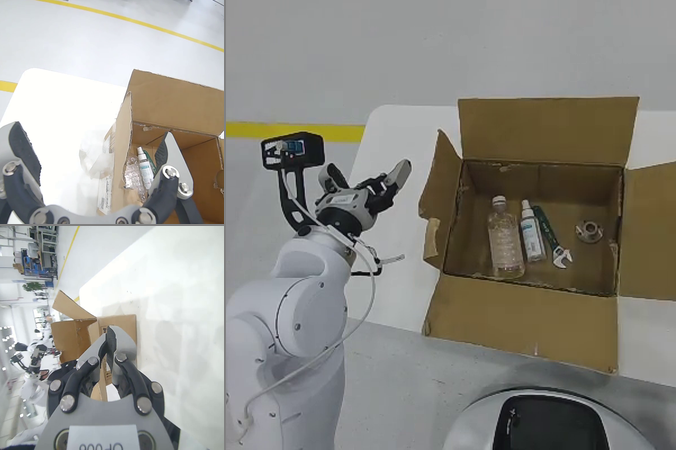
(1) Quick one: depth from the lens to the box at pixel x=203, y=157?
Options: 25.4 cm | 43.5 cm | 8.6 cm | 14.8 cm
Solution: 43.5 cm
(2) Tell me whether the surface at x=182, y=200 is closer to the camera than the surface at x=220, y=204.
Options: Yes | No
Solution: Yes
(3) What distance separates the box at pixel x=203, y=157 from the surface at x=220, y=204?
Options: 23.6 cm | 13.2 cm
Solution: 13.2 cm
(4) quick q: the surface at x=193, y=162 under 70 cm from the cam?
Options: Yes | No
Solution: Yes
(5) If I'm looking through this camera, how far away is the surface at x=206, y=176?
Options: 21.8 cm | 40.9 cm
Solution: 40.9 cm
